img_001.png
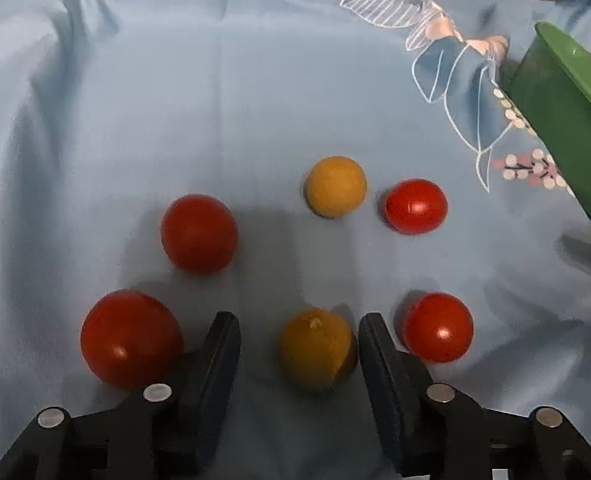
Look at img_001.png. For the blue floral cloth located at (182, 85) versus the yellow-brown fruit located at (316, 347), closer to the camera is the yellow-brown fruit.
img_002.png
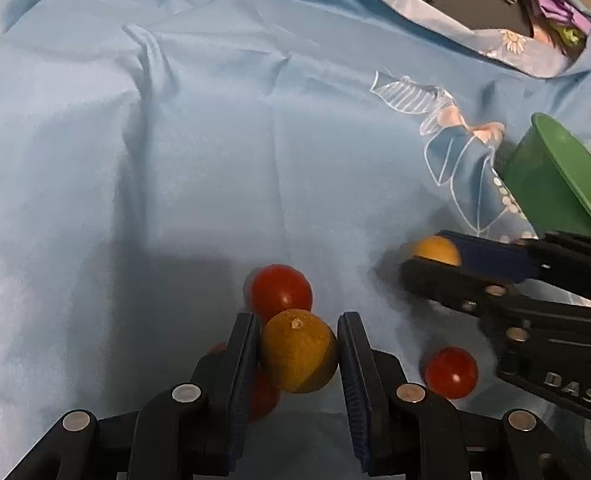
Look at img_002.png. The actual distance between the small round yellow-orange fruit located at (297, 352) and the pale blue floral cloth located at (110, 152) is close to 0.119 m.
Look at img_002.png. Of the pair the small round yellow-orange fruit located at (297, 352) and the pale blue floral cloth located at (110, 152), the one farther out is the pale blue floral cloth.
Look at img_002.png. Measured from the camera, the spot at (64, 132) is 0.162 m away.
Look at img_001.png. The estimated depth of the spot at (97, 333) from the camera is 0.092 m.
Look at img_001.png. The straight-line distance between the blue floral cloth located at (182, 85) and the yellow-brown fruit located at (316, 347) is 0.151 m.
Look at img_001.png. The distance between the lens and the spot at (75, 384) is 0.096 m.
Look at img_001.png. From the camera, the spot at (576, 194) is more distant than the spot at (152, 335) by 0.120 m.
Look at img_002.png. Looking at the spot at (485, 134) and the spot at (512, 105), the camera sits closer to the spot at (485, 134).
